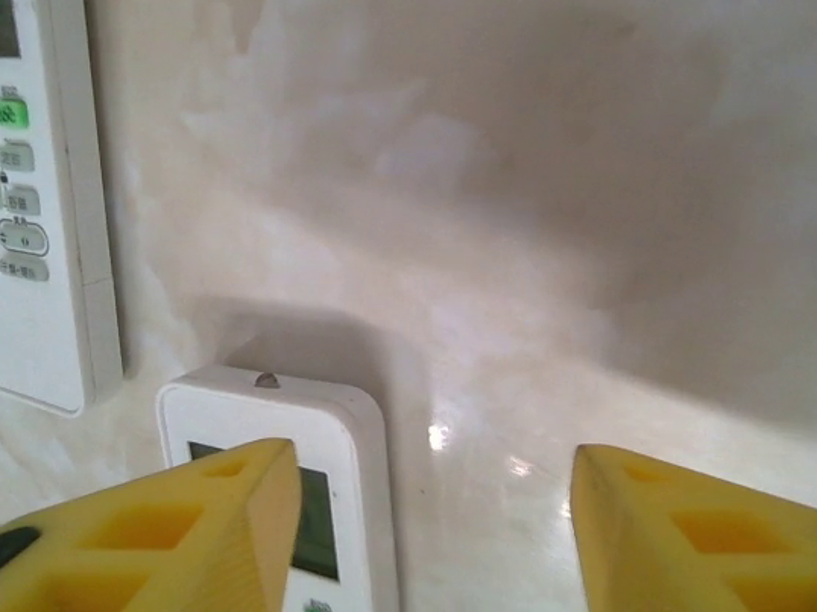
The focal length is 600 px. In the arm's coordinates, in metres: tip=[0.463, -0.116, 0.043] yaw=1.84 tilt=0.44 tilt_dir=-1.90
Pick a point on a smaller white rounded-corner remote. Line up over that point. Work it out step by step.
Smaller white rounded-corner remote: at (353, 468)
Going straight down, the gripper lands at: (487, 396)
Offset right in the picture ≈ -0.024 m
Offset up in the picture ≈ -0.014 m
Picture right, in the arm's axes = (cos(yaw), sin(yaw)) = (cos(1.84), sin(1.84)) = (-0.266, 0.964)
Picture up, in the arm's axes = (-sin(yaw), cos(yaw)) = (-0.964, -0.266)
Move = offset right × picture right + offset up × picture up = -0.024 × (-0.266, 0.964) + (-0.014) × (-0.964, -0.266) = (0.020, -0.019) m
New position = tip + move = (0.463, -0.116) + (0.020, -0.019) = (0.483, -0.135) m
Distance to move = √(0.020² + (-0.019)²) = 0.028 m
Lined up before moving (within 0.02 m)? 0.028 ≥ 0.02, so no
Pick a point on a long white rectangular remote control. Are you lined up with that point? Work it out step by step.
Long white rectangular remote control: at (23, 157)
Going straight down, the gripper lands at: (487, 396)
Offset right in the picture ≈ -0.108 m
Offset up in the picture ≈ 0.045 m
Picture right, in the arm's axes = (cos(yaw), sin(yaw)) = (cos(1.84), sin(1.84)) = (-0.266, 0.964)
Picture up, in the arm's axes = (-sin(yaw), cos(yaw)) = (-0.964, -0.266)
Move = offset right × picture right + offset up × picture up = -0.108 × (-0.266, 0.964) + 0.045 × (-0.964, -0.266) = (-0.015, -0.116) m
New position = tip + move = (0.463, -0.116) + (-0.015, -0.116) = (0.448, -0.232) m
Distance to move = √((-0.015)² + (-0.116)²) = 0.117 m
Lined up (within 0.02 m)? 0.117 ≥ 0.02, so no
